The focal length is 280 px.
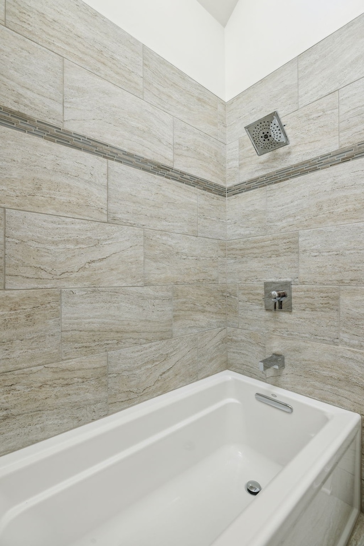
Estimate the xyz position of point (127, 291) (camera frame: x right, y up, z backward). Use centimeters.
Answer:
(-27, -9, -137)

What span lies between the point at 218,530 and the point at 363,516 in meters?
0.74

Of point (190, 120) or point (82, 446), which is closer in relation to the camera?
point (82, 446)

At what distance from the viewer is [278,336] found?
5.41 ft

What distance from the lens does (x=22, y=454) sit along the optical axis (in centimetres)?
104

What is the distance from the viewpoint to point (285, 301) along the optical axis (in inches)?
63.0

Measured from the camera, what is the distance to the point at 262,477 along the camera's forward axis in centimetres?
146

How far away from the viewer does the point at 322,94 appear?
146cm

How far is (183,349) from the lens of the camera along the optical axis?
1635mm

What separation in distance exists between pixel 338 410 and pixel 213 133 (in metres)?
1.78

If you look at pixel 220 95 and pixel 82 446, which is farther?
pixel 220 95

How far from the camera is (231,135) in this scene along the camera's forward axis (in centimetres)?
192

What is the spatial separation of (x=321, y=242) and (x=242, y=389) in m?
1.00

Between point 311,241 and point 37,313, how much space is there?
1.38 meters

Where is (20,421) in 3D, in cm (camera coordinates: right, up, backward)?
(-62, -57, -106)

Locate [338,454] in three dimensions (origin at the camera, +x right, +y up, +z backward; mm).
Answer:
(614, -714, -1086)

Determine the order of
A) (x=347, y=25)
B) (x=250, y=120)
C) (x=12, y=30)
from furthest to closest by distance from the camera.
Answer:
(x=250, y=120)
(x=347, y=25)
(x=12, y=30)

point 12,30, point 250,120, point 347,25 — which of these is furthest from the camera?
point 250,120

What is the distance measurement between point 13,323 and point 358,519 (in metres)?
1.79

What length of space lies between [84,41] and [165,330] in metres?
1.44

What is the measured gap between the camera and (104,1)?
4.30 feet

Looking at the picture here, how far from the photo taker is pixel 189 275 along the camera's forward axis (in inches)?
66.1
